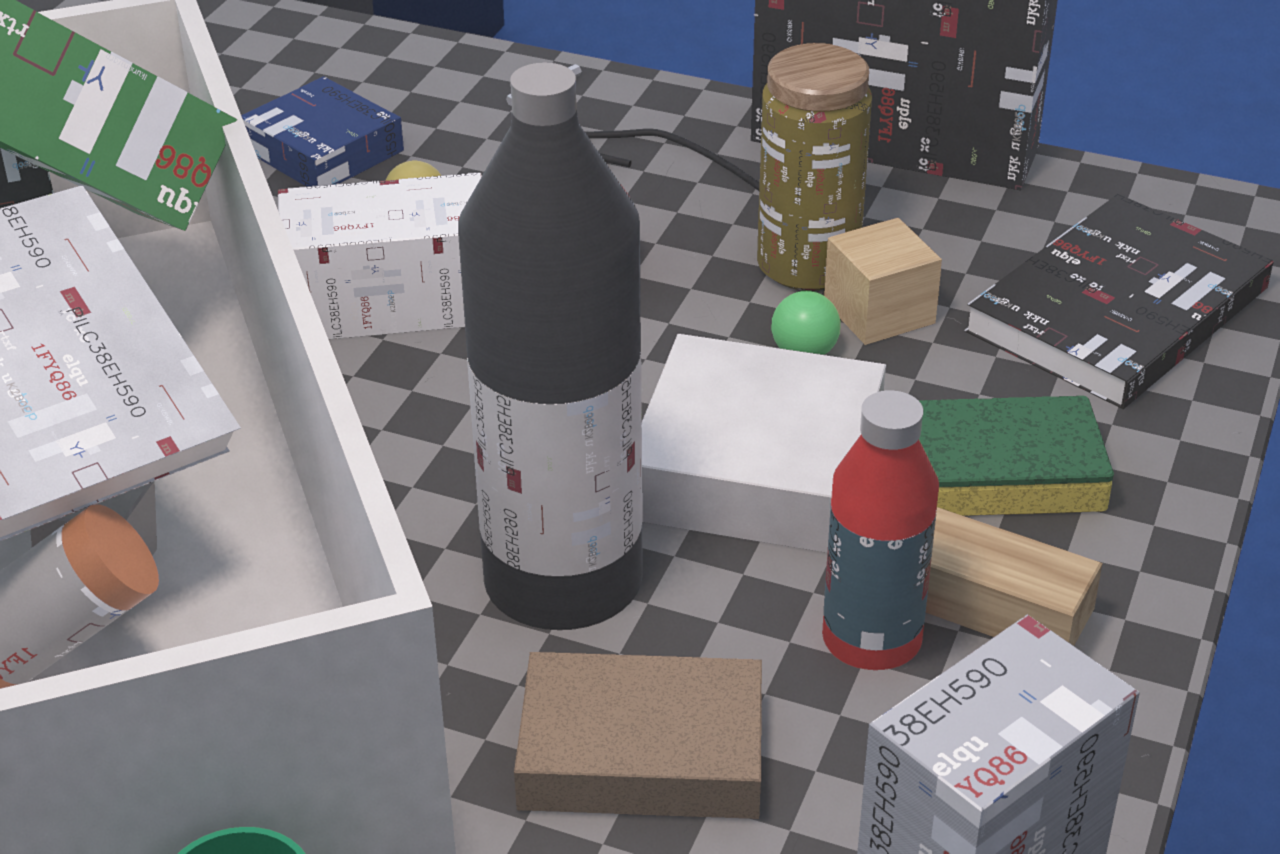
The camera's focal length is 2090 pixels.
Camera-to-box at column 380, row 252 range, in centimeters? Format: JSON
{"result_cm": 128.8}
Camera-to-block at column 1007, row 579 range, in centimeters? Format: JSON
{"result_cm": 109.7}
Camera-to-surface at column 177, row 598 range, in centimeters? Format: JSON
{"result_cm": 113.8}
